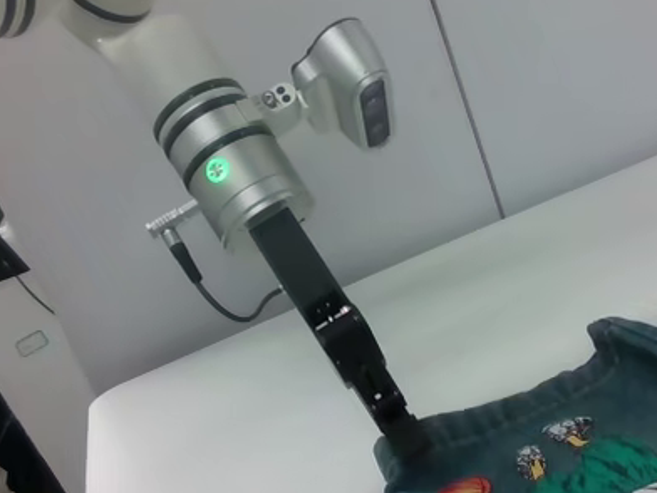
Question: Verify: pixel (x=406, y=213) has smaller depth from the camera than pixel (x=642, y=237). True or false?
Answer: false

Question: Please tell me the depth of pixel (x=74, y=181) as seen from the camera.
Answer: about 829 millimetres

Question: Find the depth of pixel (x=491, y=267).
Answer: about 807 millimetres

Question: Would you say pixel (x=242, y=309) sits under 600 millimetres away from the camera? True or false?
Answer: false

